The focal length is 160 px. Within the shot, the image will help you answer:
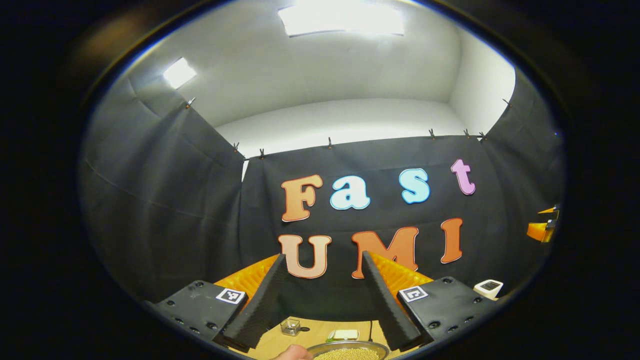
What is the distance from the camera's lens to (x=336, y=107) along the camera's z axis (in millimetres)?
1952

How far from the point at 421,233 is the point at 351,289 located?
1.450 ft

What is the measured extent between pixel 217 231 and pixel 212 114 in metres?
2.248

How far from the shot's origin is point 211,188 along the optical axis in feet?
2.697

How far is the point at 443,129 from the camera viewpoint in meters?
1.418

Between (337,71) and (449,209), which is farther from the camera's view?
(337,71)

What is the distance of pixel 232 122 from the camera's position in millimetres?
2321

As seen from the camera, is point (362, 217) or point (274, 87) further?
point (274, 87)

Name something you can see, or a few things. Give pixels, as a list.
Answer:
- white box (489, 287)
- wooden table (272, 341)
- steel pot (347, 350)
- glass cup (290, 326)

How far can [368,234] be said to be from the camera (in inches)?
25.77

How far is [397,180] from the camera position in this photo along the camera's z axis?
740mm

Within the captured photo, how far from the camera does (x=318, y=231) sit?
2.365 ft

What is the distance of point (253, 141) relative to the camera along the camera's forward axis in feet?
6.475

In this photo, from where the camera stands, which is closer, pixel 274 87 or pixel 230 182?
pixel 230 182

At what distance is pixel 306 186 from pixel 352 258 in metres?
0.485

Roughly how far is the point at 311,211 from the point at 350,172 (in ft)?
1.007

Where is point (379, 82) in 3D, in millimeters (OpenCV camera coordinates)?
(804, -1515, 1622)

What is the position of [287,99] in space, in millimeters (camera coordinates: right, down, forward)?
(-467, -1317, 1941)
